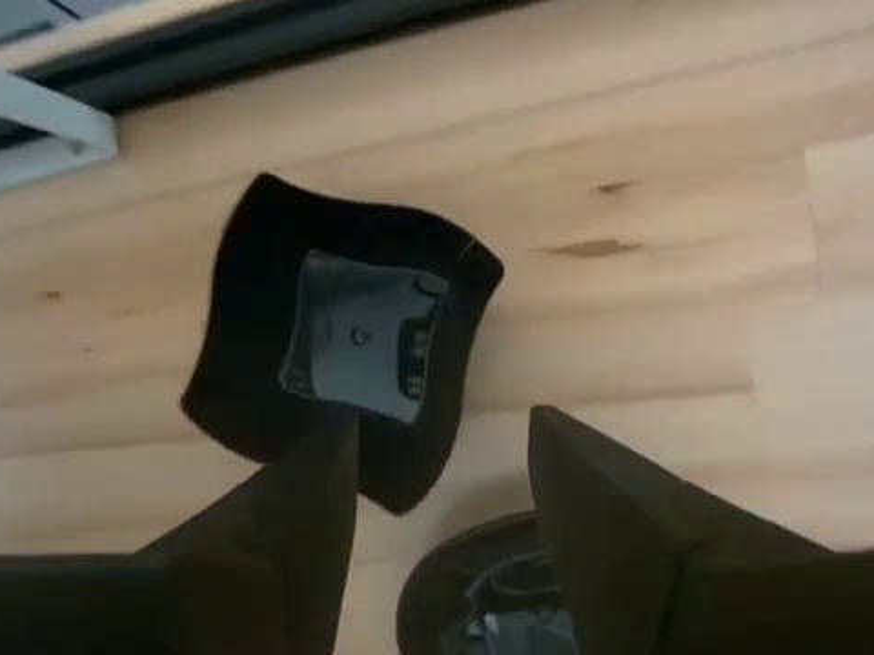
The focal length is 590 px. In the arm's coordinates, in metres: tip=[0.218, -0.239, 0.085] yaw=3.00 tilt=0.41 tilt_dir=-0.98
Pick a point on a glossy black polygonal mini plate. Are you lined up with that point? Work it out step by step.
Glossy black polygonal mini plate: pixel (354, 282)
Spot straight below the gripper: (501, 371)
Error right in the picture ≈ -0.052 m
Error up in the picture ≈ 0.030 m
Picture right, in the arm's axes = (cos(yaw), sin(yaw)) = (cos(3.00), sin(3.00)) = (-0.990, 0.141)
Picture up, in the arm's axes = (-sin(yaw), cos(yaw)) = (-0.141, -0.990)
Move = error right × picture right + error up × picture up = -0.052 × (-0.990, 0.141) + 0.030 × (-0.141, -0.990) = (0.047, -0.037) m
Target = tip + move = (0.218, -0.239) + (0.047, -0.037) = (0.265, -0.276) m
Length of the move = √(0.047² + (-0.037)²) = 0.060 m
Lined up (within 0.02 m)? 0.060 ≥ 0.02, so no
